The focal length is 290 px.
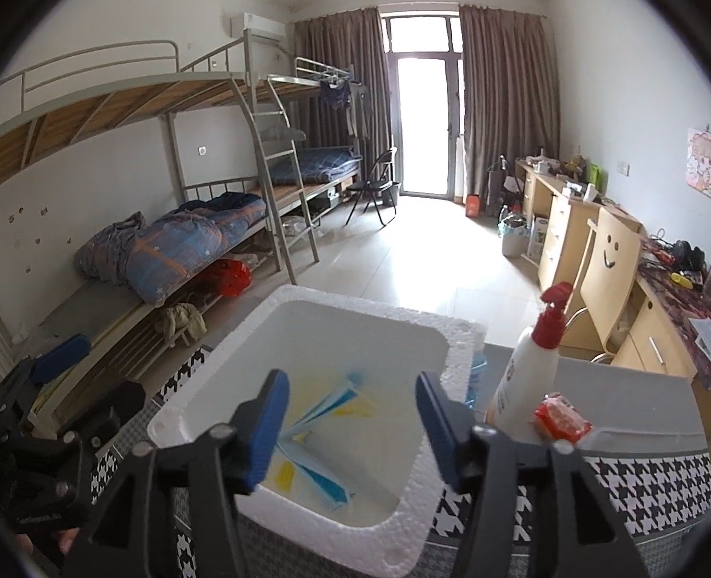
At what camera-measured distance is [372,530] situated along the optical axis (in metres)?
0.090

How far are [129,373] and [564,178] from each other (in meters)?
3.383

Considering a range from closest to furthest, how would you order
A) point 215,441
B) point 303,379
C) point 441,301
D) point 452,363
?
point 215,441 → point 452,363 → point 303,379 → point 441,301

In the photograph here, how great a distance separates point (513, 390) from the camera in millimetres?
213

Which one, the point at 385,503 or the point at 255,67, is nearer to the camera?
the point at 385,503

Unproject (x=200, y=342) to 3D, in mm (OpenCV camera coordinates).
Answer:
(-908, 303, 1469)

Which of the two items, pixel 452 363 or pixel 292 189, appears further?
pixel 292 189

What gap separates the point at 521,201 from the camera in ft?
7.984

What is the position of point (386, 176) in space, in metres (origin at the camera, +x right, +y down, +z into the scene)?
(0.363, -1.302, 3.109)

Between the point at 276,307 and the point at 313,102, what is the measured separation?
156.37 inches

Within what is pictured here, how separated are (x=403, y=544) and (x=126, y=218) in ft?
8.158

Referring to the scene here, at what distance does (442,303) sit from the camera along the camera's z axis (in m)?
1.732

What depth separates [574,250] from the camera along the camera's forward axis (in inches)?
51.28

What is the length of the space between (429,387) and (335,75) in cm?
322.5

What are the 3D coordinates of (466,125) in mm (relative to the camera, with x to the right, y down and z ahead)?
(1323, -1972, 2822)

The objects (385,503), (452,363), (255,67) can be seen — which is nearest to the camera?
(452,363)

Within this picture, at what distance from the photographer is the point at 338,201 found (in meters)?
3.190

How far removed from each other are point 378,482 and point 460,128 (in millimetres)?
3759

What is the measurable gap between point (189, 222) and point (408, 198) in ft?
9.706

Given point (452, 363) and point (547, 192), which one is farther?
point (547, 192)

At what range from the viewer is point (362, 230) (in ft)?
8.955

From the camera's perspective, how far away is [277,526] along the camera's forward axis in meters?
0.091

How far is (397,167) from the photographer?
3502mm
